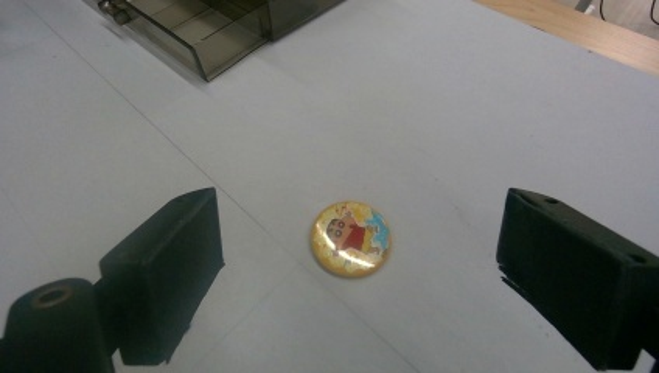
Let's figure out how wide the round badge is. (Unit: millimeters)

43

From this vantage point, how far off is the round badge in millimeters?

183

